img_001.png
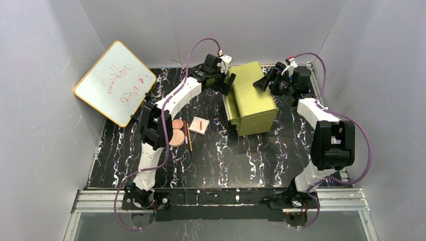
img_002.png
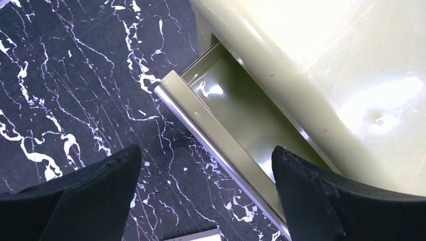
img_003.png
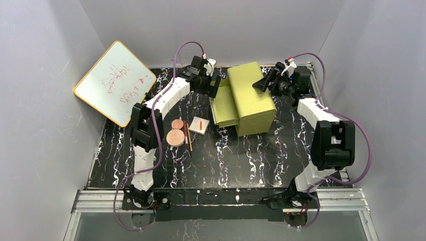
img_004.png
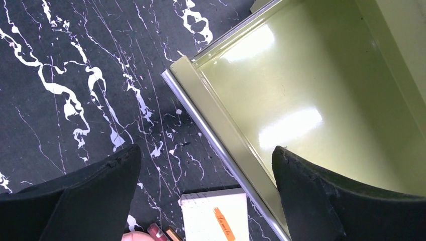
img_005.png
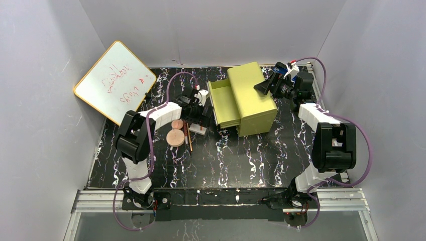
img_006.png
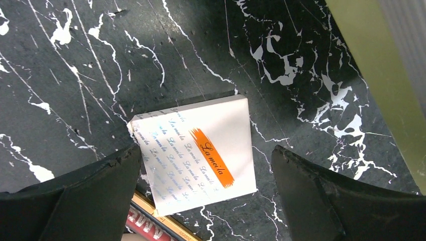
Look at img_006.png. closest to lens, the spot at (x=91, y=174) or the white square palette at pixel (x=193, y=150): The spot at (x=91, y=174)
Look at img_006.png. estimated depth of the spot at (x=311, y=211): 3.6 inches
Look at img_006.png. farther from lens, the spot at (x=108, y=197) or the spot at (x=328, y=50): The spot at (x=328, y=50)
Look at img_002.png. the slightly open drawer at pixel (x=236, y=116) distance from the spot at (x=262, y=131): 1.2 inches
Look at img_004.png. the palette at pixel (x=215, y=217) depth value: 10.4 inches
